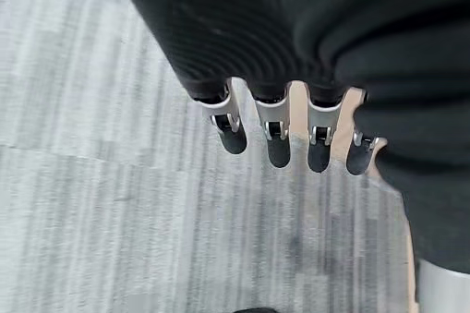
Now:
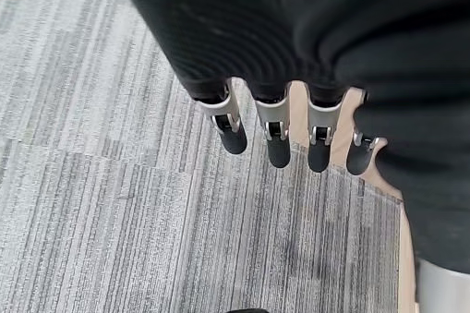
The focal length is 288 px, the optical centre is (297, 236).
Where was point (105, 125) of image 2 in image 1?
[98, 126]
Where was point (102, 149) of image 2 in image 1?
[96, 151]
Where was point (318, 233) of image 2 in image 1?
[323, 227]
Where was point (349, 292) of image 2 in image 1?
[358, 286]
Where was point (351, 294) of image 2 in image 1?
[360, 289]
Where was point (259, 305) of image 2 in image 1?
[266, 303]
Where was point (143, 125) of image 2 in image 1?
[138, 124]
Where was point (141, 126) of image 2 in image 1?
[136, 126]
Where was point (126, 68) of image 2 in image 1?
[117, 67]
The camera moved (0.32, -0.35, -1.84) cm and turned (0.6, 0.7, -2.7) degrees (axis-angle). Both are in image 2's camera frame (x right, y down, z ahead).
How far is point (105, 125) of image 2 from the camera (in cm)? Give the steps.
In image 1: (98, 126)
Lens distortion: small
Corrected for the turn = (98, 126) rotated by (-0.6, -0.7, 2.7) degrees = (99, 119)
Parallax in x = 99 − 105 = -6 px, too small to triangulate
Depth ≈ 56.4 cm
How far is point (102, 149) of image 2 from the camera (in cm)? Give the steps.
In image 1: (96, 151)
Lens distortion: small
Corrected for the turn = (96, 151) rotated by (-0.6, -0.7, 2.7) degrees = (96, 144)
Parallax in x = 96 − 102 = -6 px, too small to triangulate
Depth ≈ 55.6 cm
